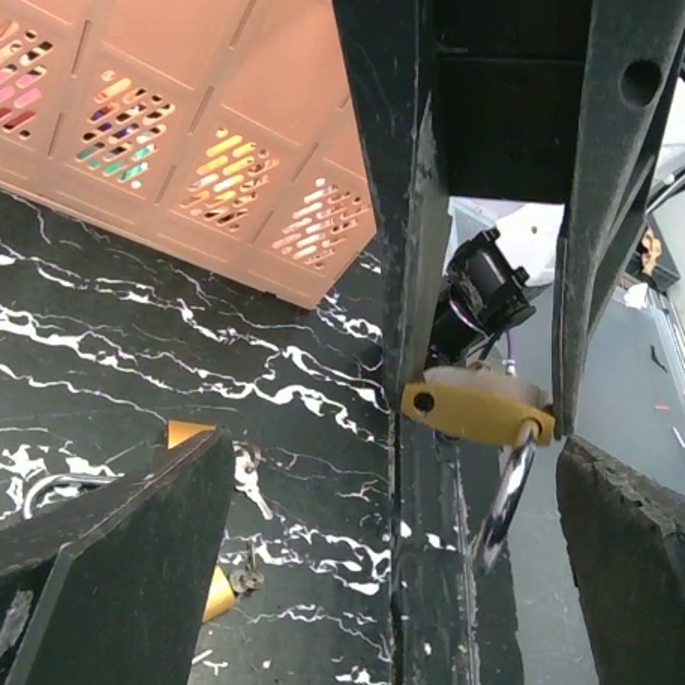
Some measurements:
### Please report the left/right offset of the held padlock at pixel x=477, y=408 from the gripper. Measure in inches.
It's 0.8 inches to the right.

